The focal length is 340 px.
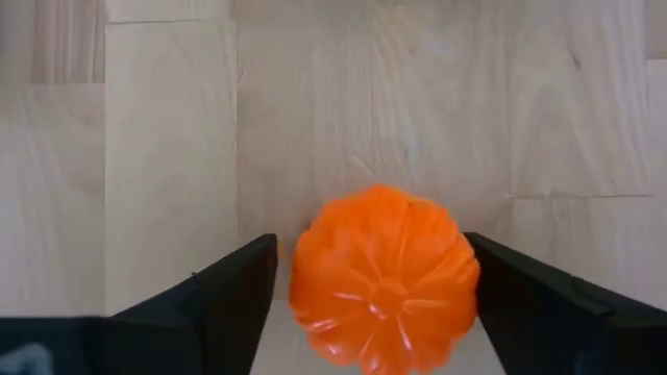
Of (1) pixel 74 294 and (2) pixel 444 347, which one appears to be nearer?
(2) pixel 444 347

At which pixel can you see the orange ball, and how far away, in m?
(385, 276), 0.083 m

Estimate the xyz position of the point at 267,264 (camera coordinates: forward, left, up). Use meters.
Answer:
(0.092, 0.018, -0.020)

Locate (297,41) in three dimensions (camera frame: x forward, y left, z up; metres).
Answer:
(0.118, 0.013, 0.052)

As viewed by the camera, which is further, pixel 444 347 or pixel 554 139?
pixel 554 139

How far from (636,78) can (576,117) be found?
0.95 inches

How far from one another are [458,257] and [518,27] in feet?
0.28

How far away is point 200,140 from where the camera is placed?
0.387 feet

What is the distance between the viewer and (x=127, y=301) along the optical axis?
117mm

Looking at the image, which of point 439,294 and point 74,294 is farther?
point 74,294

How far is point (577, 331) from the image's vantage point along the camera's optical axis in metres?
0.06

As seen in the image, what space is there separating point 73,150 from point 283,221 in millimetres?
80

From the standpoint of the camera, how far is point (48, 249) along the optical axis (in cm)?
11.8

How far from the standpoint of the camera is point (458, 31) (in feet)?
0.38

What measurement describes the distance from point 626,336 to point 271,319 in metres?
0.10

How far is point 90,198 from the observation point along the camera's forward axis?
0.12 m

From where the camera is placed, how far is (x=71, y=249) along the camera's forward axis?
0.12 metres

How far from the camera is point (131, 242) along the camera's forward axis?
4.63 inches
